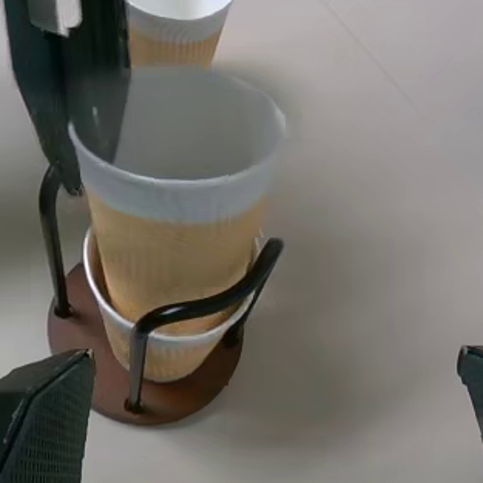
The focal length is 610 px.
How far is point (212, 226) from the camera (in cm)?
19.2
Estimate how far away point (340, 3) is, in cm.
45.2
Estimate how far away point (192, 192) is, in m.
0.177
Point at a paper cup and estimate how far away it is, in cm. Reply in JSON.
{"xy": [178, 202], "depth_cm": 18.0}
